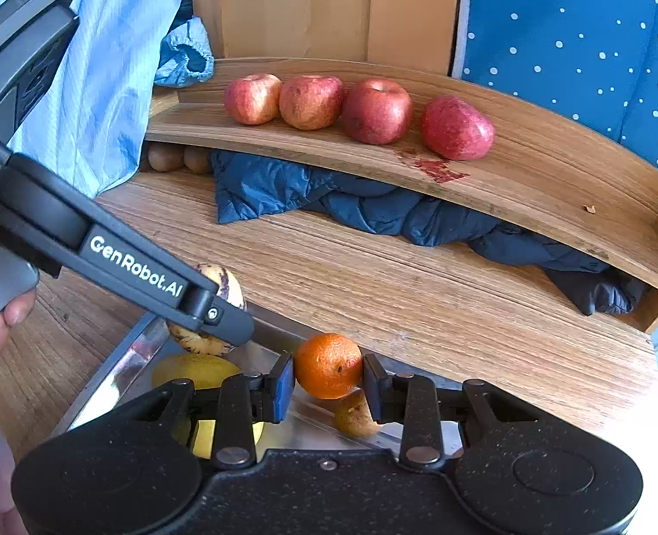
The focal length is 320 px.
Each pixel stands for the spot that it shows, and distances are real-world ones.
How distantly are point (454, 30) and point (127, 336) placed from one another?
390 mm

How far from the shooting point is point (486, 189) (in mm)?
239

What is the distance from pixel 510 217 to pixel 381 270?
0.116 metres

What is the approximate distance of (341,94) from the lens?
0.282m

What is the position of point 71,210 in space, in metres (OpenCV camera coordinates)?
(-0.066, -0.016, 0.062)

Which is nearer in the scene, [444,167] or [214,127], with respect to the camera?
[444,167]

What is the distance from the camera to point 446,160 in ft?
0.890

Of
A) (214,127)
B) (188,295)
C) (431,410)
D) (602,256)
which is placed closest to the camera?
(431,410)

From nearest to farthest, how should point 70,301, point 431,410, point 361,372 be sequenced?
point 431,410
point 361,372
point 70,301

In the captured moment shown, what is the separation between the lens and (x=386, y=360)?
7.39 inches

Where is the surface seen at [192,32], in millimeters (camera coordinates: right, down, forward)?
(-168, -295, 297)

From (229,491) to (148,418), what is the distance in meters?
0.038

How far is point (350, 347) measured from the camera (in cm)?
13.7

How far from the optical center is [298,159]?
280 mm

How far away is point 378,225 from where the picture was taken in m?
0.293

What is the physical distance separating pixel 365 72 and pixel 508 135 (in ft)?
0.528

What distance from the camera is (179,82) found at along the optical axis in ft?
1.087

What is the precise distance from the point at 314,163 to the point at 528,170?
0.215m

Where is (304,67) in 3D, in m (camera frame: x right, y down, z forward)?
(-0.028, -0.228, 0.317)

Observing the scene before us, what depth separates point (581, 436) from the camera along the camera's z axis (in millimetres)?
49

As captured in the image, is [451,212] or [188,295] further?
[451,212]

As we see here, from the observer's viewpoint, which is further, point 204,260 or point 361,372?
point 204,260

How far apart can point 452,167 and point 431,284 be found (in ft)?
0.348
